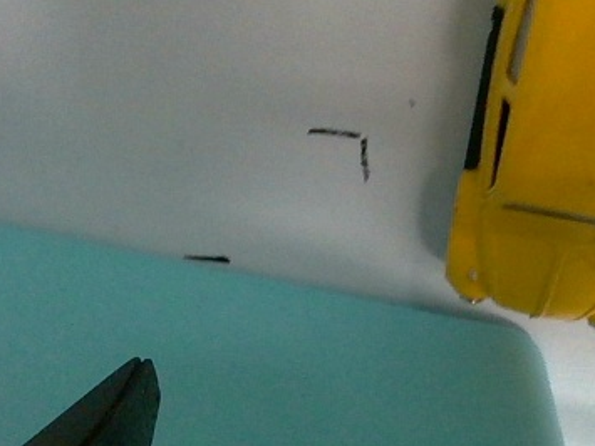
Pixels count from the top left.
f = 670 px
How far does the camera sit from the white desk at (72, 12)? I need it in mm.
175 mm
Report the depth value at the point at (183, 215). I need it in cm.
19.2 cm
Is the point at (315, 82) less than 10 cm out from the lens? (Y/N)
N
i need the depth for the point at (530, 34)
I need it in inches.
4.4 in
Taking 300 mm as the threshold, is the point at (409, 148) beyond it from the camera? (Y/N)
N
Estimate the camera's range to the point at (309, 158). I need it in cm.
17.3 cm
